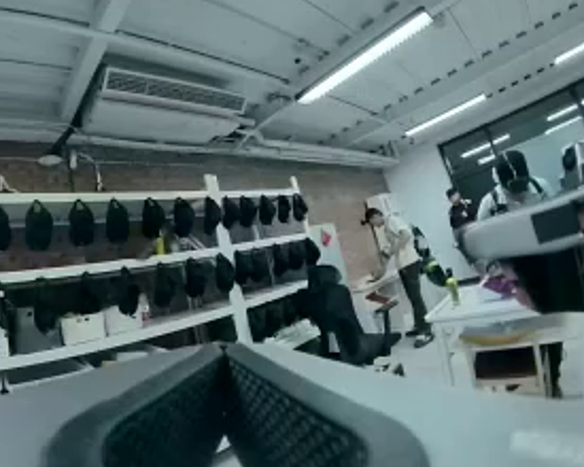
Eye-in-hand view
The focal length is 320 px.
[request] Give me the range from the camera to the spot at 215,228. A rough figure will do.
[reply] About 7 ft.
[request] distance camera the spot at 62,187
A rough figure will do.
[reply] About 6 ft.
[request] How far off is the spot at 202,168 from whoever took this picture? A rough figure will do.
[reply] About 10 ft.
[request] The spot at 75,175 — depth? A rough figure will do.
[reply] About 7 ft.
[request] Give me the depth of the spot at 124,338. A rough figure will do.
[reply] About 5 ft.
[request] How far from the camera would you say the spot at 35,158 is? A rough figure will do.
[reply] About 6 ft.
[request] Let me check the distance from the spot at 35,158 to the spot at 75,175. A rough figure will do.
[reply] About 1 ft.
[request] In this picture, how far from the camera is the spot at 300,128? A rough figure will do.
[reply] About 13 ft.
